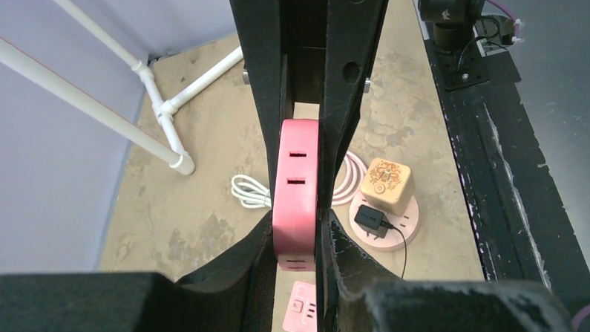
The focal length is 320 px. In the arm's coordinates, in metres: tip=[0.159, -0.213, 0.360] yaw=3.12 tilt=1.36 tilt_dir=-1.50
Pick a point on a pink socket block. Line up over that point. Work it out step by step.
Pink socket block: pixel (295, 177)
Where the gripper would land: (302, 214)
Error right in the picture ≈ 0.008 m (as if seen from straight overhead; perspective puts the point's pixel left of the landing spot)
Error up in the picture ≈ 0.006 m
Picture right, in the arm's axes = (cos(yaw), sin(yaw)) = (cos(3.12), sin(3.12)) = (-1.000, 0.022)
Picture up, in the arm's axes = (-sin(yaw), cos(yaw)) = (-0.022, -1.000)
Move = error right * picture right + error up * picture up = 0.008 * (-1.000, 0.022) + 0.006 * (-0.022, -1.000) = (-0.008, -0.006) m
Target = tip + move = (0.159, -0.213) + (-0.008, -0.006) = (0.151, -0.219) m
Length of the move = sqrt((-0.008)^2 + (-0.006)^2) = 0.010 m
Lined up before the move (within 0.02 m)? 0.010 < 0.02, so yes
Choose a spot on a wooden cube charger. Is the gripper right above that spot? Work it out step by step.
Wooden cube charger: pixel (387, 185)
Where the gripper would land: (302, 214)
Error right in the picture ≈ 0.001 m
Error up in the picture ≈ 0.122 m
Picture right, in the arm's axes = (cos(yaw), sin(yaw)) = (cos(3.12), sin(3.12)) = (-1.000, 0.022)
Picture up, in the arm's axes = (-sin(yaw), cos(yaw)) = (-0.022, -1.000)
Move = error right * picture right + error up * picture up = 0.001 * (-1.000, 0.022) + 0.122 * (-0.022, -1.000) = (-0.004, -0.122) m
Target = tip + move = (0.159, -0.213) + (-0.004, -0.122) = (0.155, -0.335) m
Length of the move = sqrt((-0.004)^2 + (-0.122)^2) = 0.122 m
Lined up (within 0.02 m)? 0.122 >= 0.02, so no
